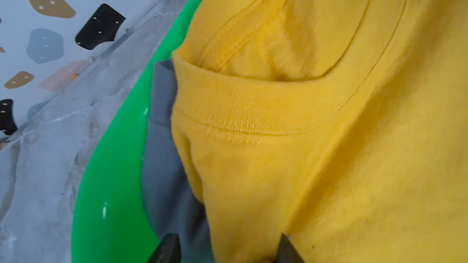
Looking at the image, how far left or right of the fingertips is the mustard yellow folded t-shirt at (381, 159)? Best guess: 75 millimeters to the right.
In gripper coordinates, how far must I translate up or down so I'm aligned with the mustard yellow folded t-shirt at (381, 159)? It's 30 millimeters up in the gripper's frame.
